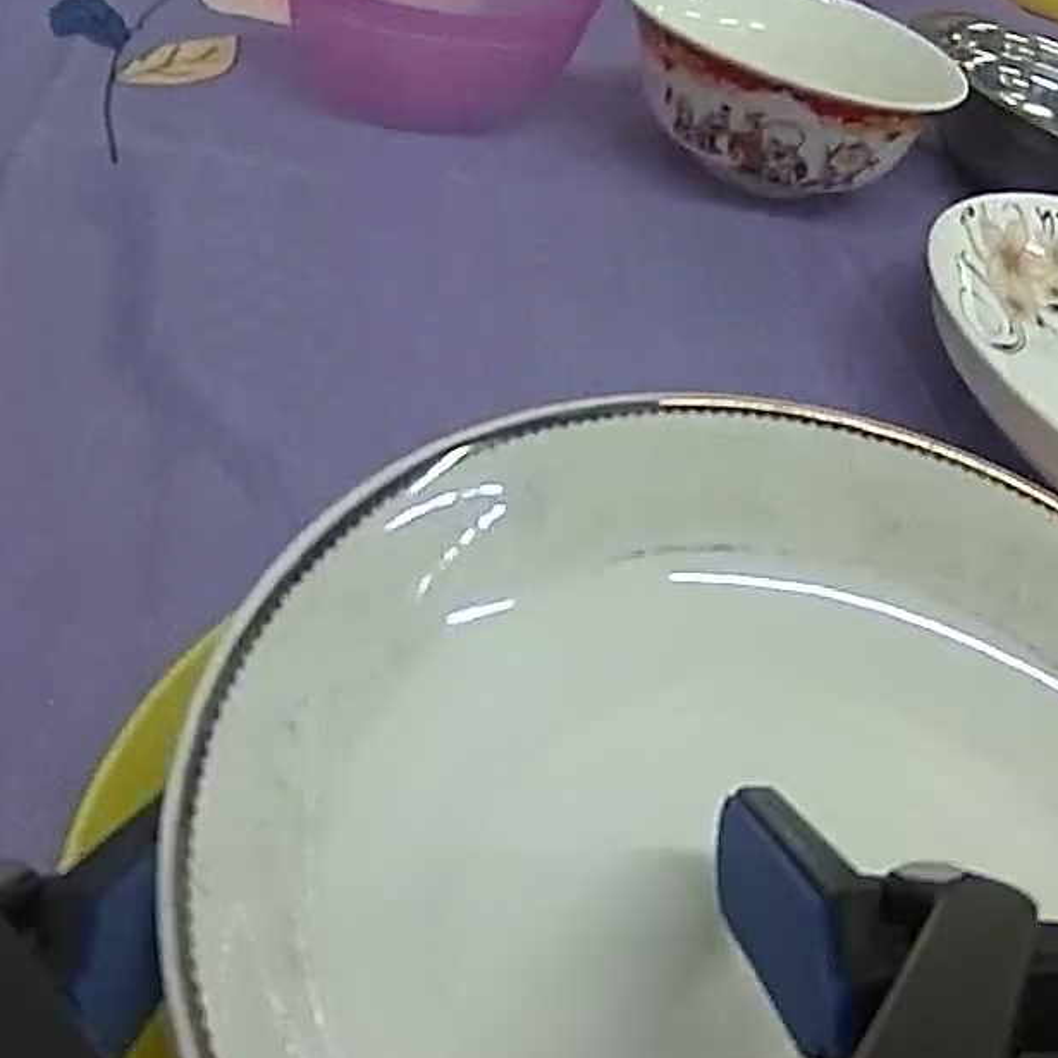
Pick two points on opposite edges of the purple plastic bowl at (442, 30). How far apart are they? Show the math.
Actual size ≈ 8.4 cm
Edges: (291, 12), (576, 46)
Size in pixels = √((576 − 291)² + (46 − 12)²) = 287 px
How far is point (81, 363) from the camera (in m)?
0.258
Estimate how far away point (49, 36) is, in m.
0.388
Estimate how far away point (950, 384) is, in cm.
32.3
